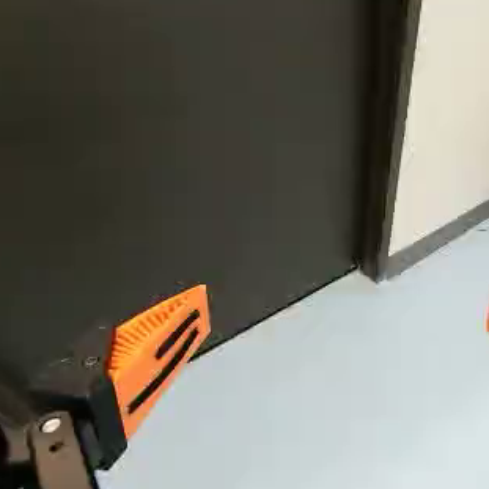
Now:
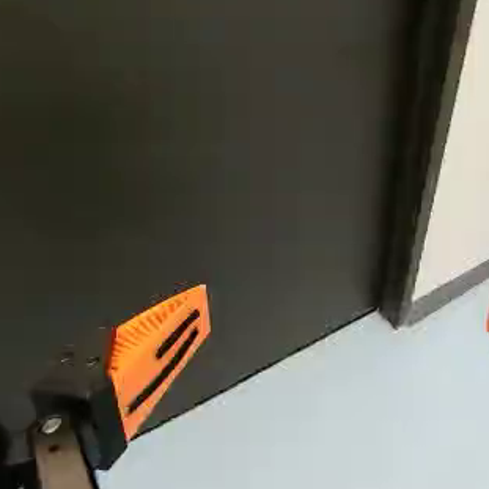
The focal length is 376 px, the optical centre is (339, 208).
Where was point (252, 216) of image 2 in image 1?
[245, 171]
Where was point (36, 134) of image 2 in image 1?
[68, 91]
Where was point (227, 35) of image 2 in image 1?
[221, 9]
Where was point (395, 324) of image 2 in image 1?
[375, 280]
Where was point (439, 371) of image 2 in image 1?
[415, 314]
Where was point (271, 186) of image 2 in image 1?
[260, 144]
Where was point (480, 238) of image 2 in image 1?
[446, 198]
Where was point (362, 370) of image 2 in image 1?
[347, 317]
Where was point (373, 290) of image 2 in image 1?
[353, 248]
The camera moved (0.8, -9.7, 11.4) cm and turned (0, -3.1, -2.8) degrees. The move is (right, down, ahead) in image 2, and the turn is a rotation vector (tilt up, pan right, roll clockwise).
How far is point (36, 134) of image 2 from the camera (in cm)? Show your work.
Same point in image 1: (68, 91)
Lens distortion: small
With the camera's turn undone = (68, 91) rotated by (0, 3.1, 2.8) degrees = (103, 83)
Disparity in x = 103 − 36 = 67 px
Pixels from centre = 103 − 339 = -236 px
Depth = (focal length × move right − pixels from centre × move ahead) ÷ disparity = (376 × 0.8 − (-236) × 11.4) ÷ 67 = (300.8 − (-2690.4)) ÷ 67 = 2991.2 ÷ 67 = 44.6 cm
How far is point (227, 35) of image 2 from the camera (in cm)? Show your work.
Same point in image 1: (221, 9)
Lens distortion: small
With the camera's turn undone = (221, 9) rotated by (0, 3.1, 2.8) degrees = (253, 7)
Disparity in y = 7 − 35 = -28 px
Pixels from centre = 7 − 208 = -201 px
Depth = (focal length × move down − pixels from centre × move ahead) ÷ disparity = (376 × (-9.7) − (-201) × 11.4) ÷ (-28) = (-3647.2 − (-2291.4)) ÷ (-28) = -1355.8 ÷ (-28) = 48.4 cm
